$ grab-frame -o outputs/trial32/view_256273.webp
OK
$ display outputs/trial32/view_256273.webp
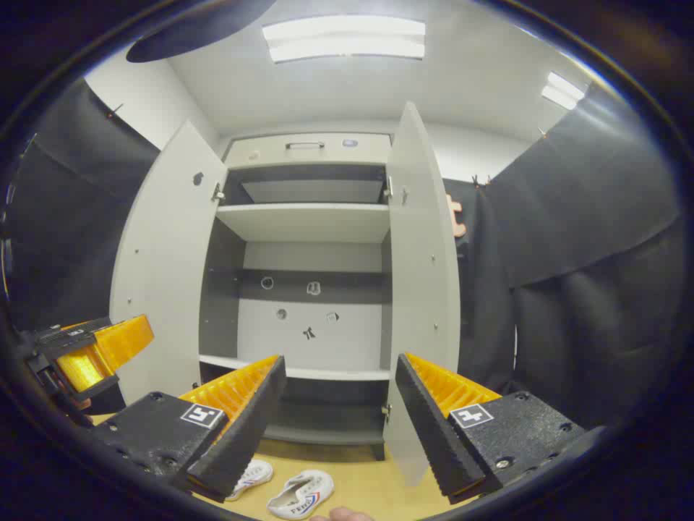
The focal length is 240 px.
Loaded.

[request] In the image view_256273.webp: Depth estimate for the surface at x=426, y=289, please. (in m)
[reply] About 0.308 metres
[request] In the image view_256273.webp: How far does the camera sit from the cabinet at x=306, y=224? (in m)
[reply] About 0.654 metres
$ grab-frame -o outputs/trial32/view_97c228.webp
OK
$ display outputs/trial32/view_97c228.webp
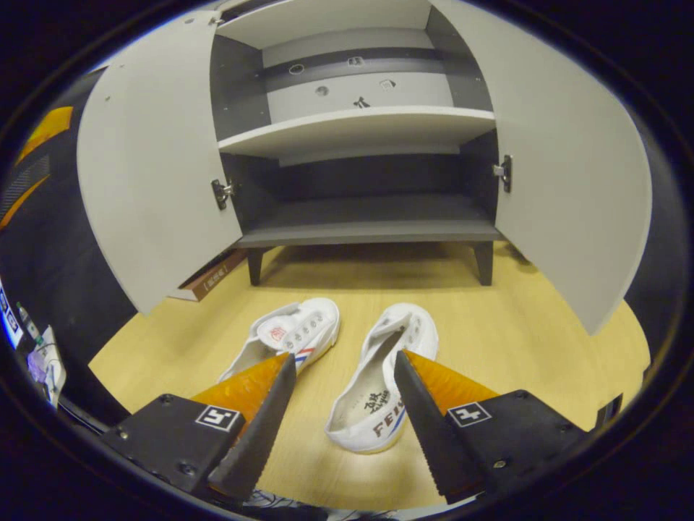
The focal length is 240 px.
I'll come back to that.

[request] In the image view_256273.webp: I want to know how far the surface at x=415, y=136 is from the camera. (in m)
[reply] About 0.347 metres
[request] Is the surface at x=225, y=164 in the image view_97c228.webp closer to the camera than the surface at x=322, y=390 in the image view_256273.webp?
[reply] Yep
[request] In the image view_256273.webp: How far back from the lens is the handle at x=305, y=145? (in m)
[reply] About 0.604 metres
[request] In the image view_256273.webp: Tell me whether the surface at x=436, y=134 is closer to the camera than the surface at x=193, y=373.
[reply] Nope
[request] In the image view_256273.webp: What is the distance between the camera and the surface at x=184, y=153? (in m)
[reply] About 0.358 metres
